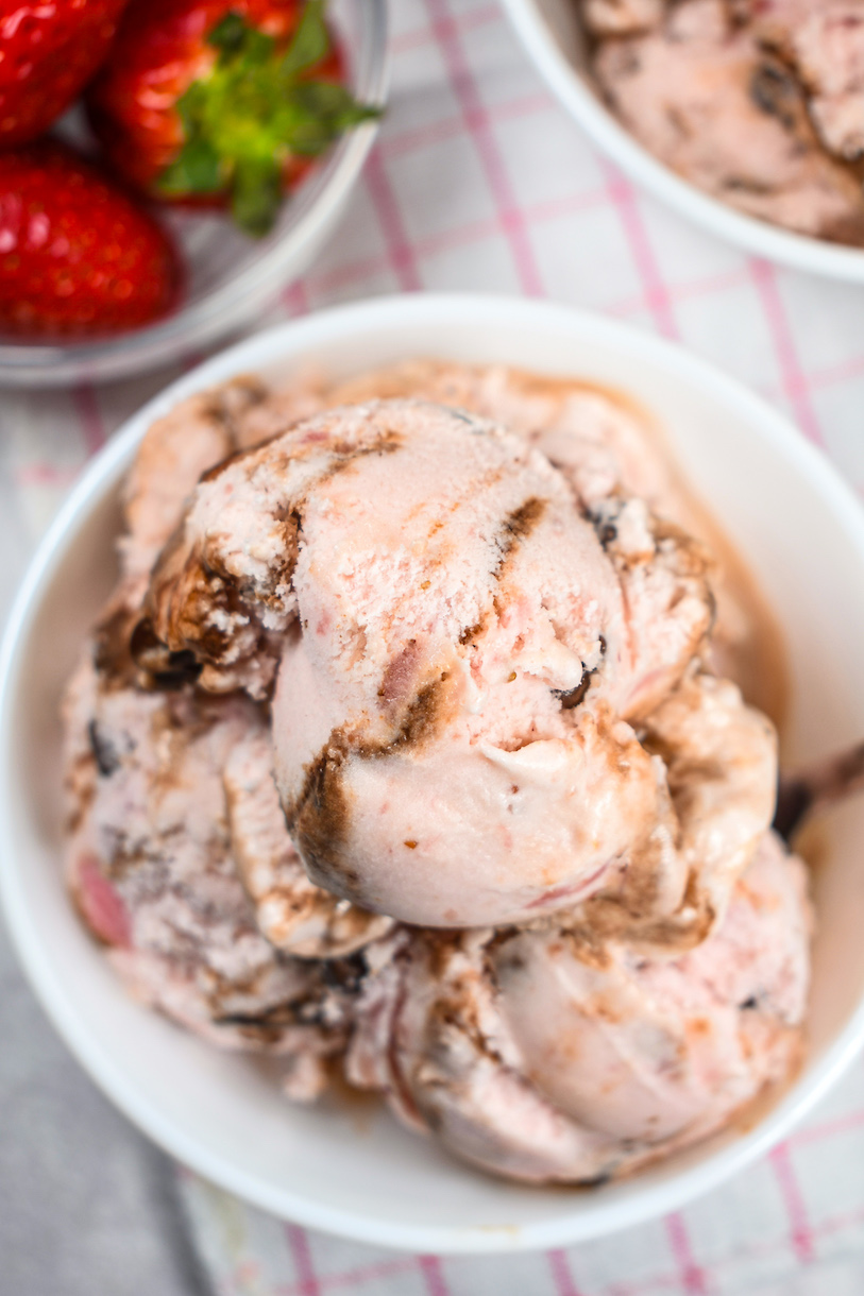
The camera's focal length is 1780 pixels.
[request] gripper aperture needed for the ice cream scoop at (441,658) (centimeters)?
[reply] 7.4 cm.
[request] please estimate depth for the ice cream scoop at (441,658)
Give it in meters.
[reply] 0.207 m.
